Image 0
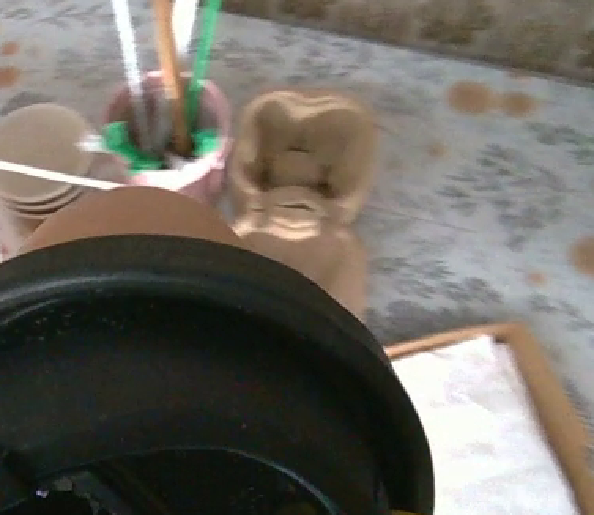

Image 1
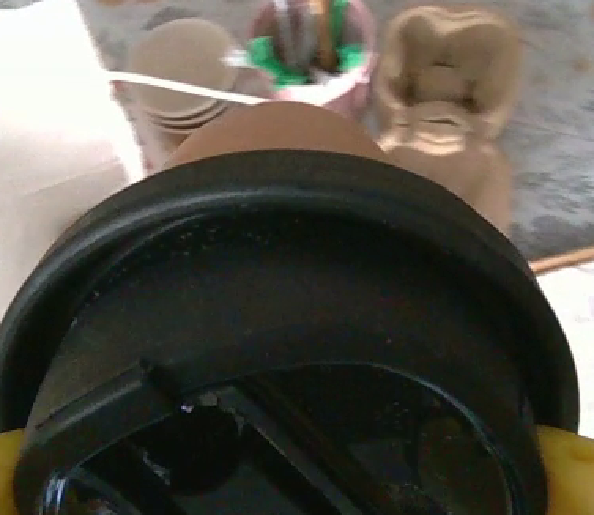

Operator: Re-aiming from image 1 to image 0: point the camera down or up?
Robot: up
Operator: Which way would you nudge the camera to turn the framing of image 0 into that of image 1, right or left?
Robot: left
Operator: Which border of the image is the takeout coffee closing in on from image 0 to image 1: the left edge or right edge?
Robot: right edge
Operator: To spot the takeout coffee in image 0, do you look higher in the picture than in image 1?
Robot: no
